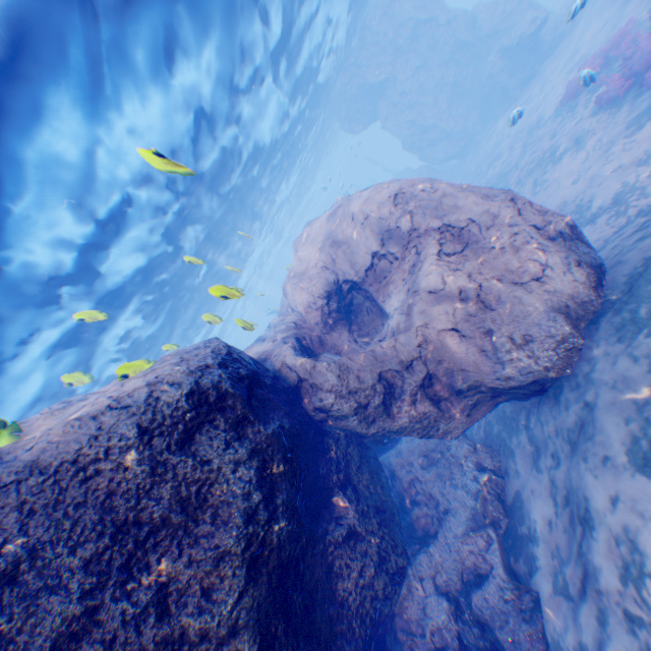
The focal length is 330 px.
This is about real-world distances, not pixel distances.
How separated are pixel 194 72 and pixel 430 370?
39.9ft

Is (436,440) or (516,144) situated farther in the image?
(516,144)

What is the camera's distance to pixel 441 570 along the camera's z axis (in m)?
6.00

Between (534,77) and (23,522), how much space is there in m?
30.8

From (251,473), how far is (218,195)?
1738 cm

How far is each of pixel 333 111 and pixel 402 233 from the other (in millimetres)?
29182

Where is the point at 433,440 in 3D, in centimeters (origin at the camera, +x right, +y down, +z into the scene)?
(266, 283, 798)

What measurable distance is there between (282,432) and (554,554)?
4.38 meters

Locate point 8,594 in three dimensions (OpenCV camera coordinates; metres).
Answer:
(-2.57, 2.18, 2.64)

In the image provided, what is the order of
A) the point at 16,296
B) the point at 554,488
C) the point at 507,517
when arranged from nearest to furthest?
the point at 554,488
the point at 507,517
the point at 16,296

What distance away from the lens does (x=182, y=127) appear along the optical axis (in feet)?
38.8

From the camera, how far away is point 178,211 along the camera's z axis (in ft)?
48.6

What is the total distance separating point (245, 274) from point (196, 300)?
12.0 m

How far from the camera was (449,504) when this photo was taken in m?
6.76

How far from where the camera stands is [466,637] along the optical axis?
536cm

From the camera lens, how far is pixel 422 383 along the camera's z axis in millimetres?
6164

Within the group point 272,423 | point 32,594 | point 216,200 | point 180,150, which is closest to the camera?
point 32,594

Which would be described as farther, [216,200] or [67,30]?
[216,200]

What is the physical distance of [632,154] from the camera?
9031 millimetres

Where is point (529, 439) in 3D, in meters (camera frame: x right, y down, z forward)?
(3.64, 2.04, 5.81)

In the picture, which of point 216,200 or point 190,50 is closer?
point 190,50

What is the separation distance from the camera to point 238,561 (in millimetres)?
3352

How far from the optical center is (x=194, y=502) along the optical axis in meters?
3.45
